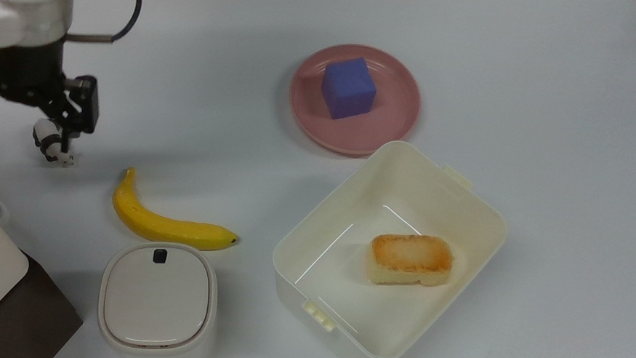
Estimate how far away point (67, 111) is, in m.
0.691
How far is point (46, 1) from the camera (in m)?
0.531
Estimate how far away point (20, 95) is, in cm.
65.0
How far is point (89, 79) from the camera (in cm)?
65.1
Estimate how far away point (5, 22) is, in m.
0.528
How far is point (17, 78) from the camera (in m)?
0.596
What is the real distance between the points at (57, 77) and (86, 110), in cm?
4.4
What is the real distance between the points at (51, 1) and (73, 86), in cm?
12.1
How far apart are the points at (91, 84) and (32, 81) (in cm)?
6.5
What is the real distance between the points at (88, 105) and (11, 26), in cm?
13.0
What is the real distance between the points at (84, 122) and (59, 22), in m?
0.132
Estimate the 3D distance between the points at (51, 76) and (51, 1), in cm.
9.7
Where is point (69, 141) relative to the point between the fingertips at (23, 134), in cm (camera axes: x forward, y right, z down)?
-0.8, 5.3, 0.8
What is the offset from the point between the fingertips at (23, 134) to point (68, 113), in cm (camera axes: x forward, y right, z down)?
-2.5, 5.7, -1.9
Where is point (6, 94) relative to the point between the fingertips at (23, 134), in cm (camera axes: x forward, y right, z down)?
-6.4, 0.7, -3.2
